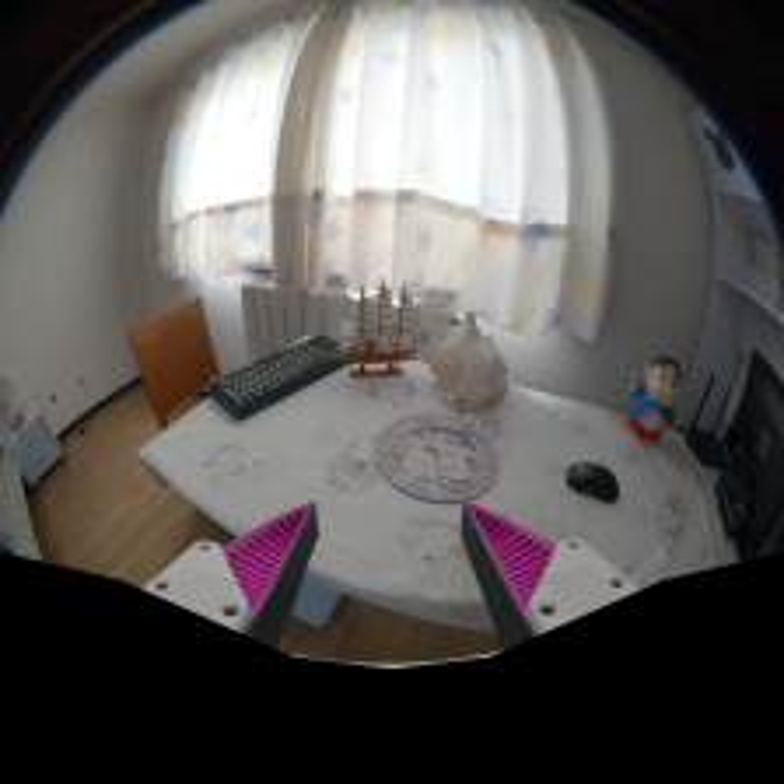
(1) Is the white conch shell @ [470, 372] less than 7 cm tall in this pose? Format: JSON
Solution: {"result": false}
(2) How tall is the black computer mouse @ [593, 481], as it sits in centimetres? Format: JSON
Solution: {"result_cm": 3.6}
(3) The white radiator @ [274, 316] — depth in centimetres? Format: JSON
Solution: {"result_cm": 114.2}
